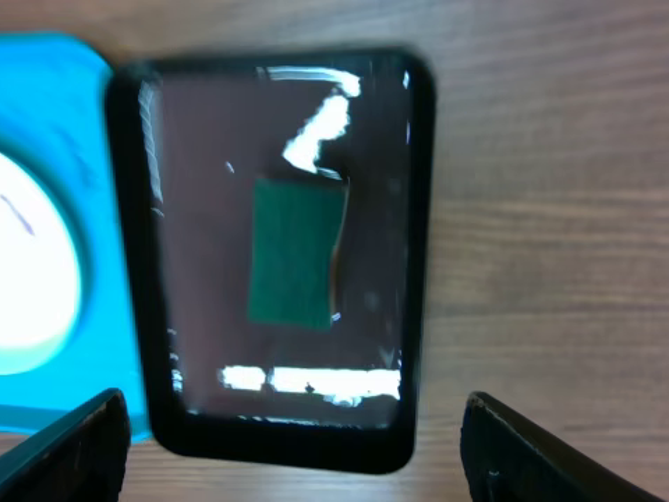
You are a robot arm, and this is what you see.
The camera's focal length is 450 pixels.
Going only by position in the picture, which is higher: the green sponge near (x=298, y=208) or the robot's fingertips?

The green sponge near (x=298, y=208).

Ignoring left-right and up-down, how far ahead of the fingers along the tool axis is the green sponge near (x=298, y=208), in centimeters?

Around 18.2cm.

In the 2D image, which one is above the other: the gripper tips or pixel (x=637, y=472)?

The gripper tips.

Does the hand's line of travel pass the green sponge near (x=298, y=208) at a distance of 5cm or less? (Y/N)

Y.

